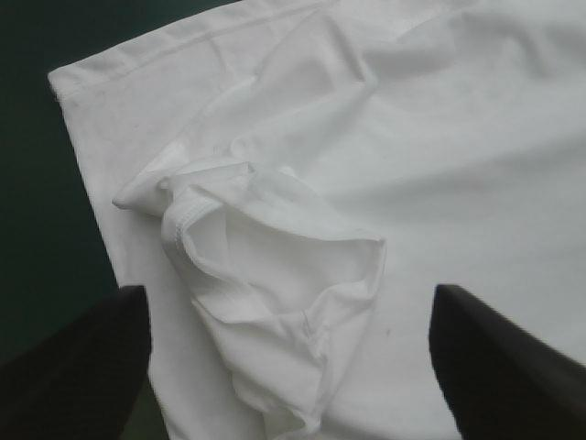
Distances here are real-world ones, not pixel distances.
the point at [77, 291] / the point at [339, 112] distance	21.8 centimeters
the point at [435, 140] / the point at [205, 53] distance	18.1 centimeters
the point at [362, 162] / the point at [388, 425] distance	17.3 centimeters
